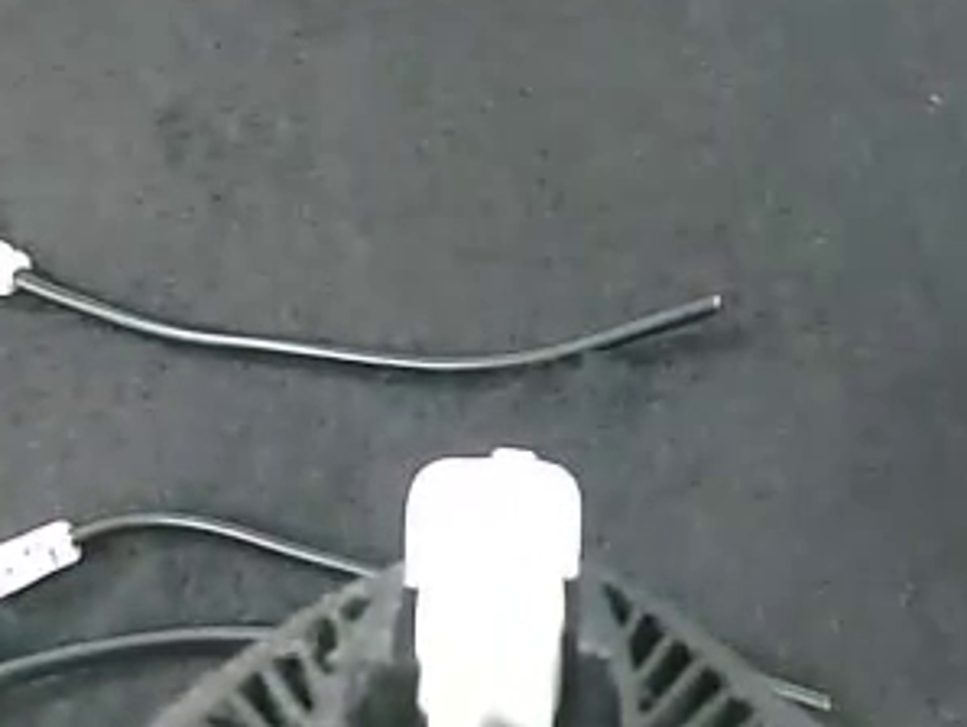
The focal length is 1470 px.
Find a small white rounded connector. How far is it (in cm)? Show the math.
Position in the image: (494, 572)
Endpoints: (413, 629), (566, 629)
Apparent size = 566 - 413 = 153 px
Real size ≈ 1.3 cm
Distance from the camera = focal length × real size / apparent size = 1470 × 1.3 / 153 = 12.5 cm
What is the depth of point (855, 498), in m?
0.233
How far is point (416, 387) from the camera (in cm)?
24.9
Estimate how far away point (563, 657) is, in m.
0.124
